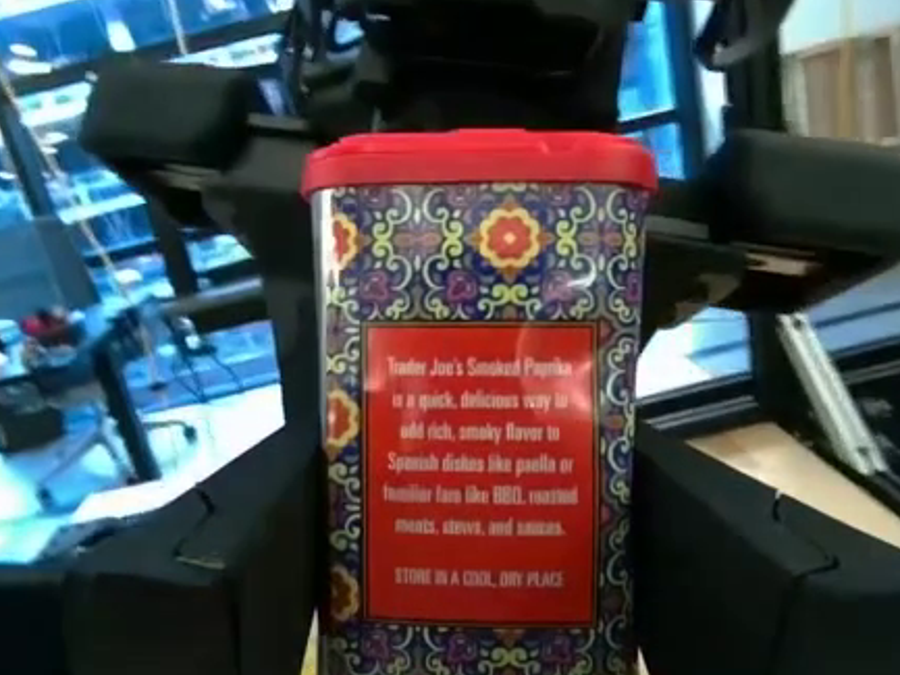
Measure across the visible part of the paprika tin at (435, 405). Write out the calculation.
Real size ~ 3.9 cm
Opposite edges: (321, 405), (632, 405)
Size in pixels = 632 - 321 = 311 px
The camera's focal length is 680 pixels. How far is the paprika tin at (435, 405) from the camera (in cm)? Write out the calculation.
Distance = focal length * real size / size in pixels = 680 * 3.9 / 311 = 8.5 cm
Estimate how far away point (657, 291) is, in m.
0.15
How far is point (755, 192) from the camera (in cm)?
13.9
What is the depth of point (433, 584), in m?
0.08
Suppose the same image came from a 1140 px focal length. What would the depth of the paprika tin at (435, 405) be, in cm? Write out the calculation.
Distance = focal length * real size / size in pixels = 1140 * 3.9 / 311 = 14.3 cm
